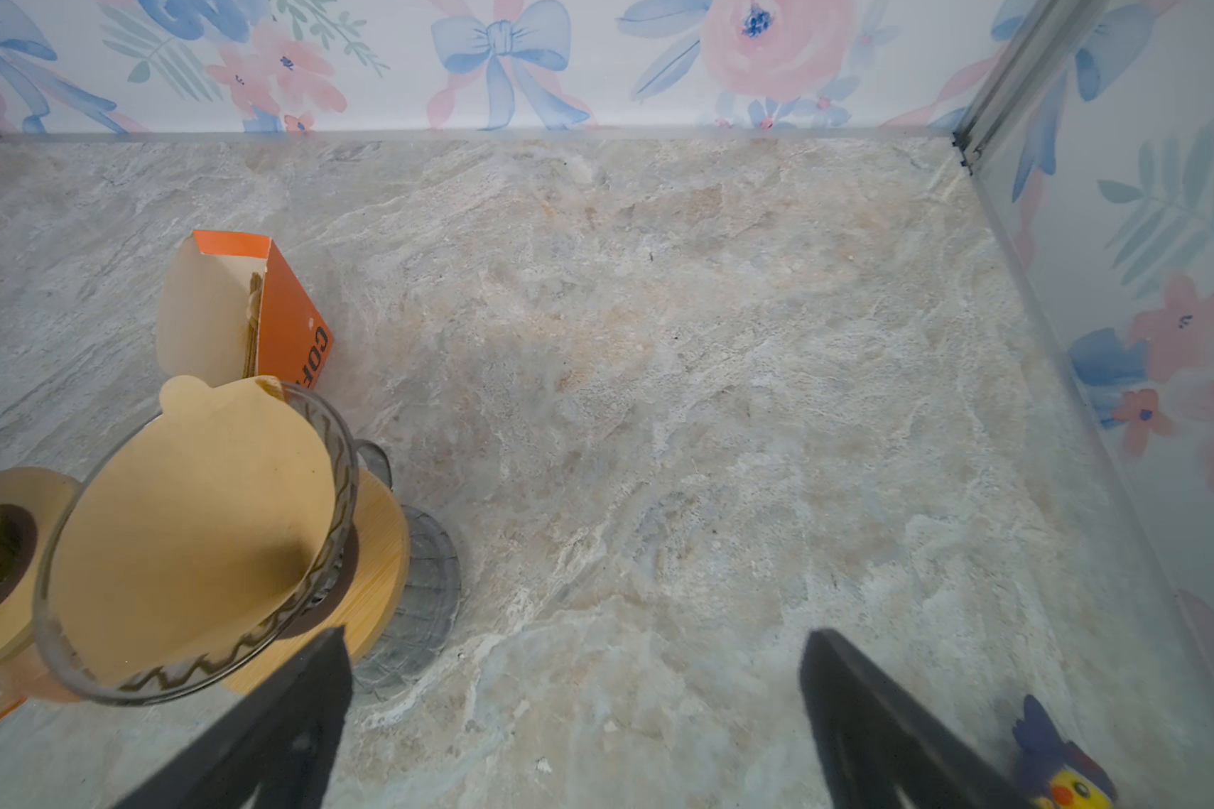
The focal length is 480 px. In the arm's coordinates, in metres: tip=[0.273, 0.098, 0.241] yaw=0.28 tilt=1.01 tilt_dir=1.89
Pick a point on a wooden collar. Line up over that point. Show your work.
Wooden collar: pixel (381, 547)
Spot straight below the gripper: (597, 676)
Gap right in the picture ~ -0.099 m
Gap up in the picture ~ 0.049 m
Picture right, in the arm's axes = (cos(yaw), sin(yaw)) = (cos(0.28), sin(0.28)) = (0.961, 0.276)
Picture up, in the arm's axes = (-sin(yaw), cos(yaw)) = (-0.276, 0.961)
Move = gap right * picture right + gap up * picture up = -0.099 * (0.961, 0.276) + 0.049 * (-0.276, 0.961) = (-0.109, 0.020) m
Target = tip + move = (0.273, 0.098) + (-0.109, 0.020) = (0.164, 0.118) m
Distance to move = sqrt((-0.109)**2 + 0.020**2) = 0.111 m
Lined up before moving (within 0.02 m)? 0.111 >= 0.02, so no
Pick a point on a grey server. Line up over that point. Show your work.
Grey server: pixel (426, 605)
Spot straight below the gripper: (597, 676)
Gap right in the picture ~ -0.097 m
Gap up in the picture ~ 0.034 m
Picture right, in the arm's axes = (cos(yaw), sin(yaw)) = (cos(0.28), sin(0.28)) = (0.961, 0.276)
Picture up, in the arm's axes = (-sin(yaw), cos(yaw)) = (-0.276, 0.961)
Move = gap right * picture right + gap up * picture up = -0.097 * (0.961, 0.276) + 0.034 * (-0.276, 0.961) = (-0.103, 0.006) m
Target = tip + move = (0.273, 0.098) + (-0.103, 0.006) = (0.170, 0.104) m
Distance to move = sqrt((-0.103)**2 + 0.006**2) = 0.103 m
Lined up before moving (within 0.02 m)? 0.103 >= 0.02, so no
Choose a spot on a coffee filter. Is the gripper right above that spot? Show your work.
Coffee filter: pixel (204, 518)
Spot straight below the gripper: (597, 676)
Gap right in the picture ~ -0.162 m
Gap up in the picture ~ 0.054 m
Picture right, in the arm's axes = (cos(yaw), sin(yaw)) = (cos(0.28), sin(0.28)) = (0.961, 0.276)
Picture up, in the arm's axes = (-sin(yaw), cos(yaw)) = (-0.276, 0.961)
Move = gap right * picture right + gap up * picture up = -0.162 * (0.961, 0.276) + 0.054 * (-0.276, 0.961) = (-0.171, 0.007) m
Target = tip + move = (0.273, 0.098) + (-0.171, 0.007) = (0.102, 0.105) m
Distance to move = sqrt((-0.171)**2 + 0.007**2) = 0.171 m
Lined up (within 0.02 m)? 0.171 >= 0.02, so no
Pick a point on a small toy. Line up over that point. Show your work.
Small toy: pixel (1062, 775)
Spot straight below the gripper: (597, 676)
Gap right in the picture ~ 0.234 m
Gap up in the picture ~ -0.043 m
Picture right, in the arm's axes = (cos(yaw), sin(yaw)) = (cos(0.28), sin(0.28)) = (0.961, 0.276)
Picture up, in the arm's axes = (-sin(yaw), cos(yaw)) = (-0.276, 0.961)
Move = gap right * picture right + gap up * picture up = 0.234 * (0.961, 0.276) + (-0.043) * (-0.276, 0.961) = (0.237, 0.023) m
Target = tip + move = (0.273, 0.098) + (0.237, 0.023) = (0.510, 0.121) m
Distance to move = sqrt(0.237**2 + 0.023**2) = 0.238 m
Lined up before moving (within 0.02 m)? 0.238 >= 0.02, so no
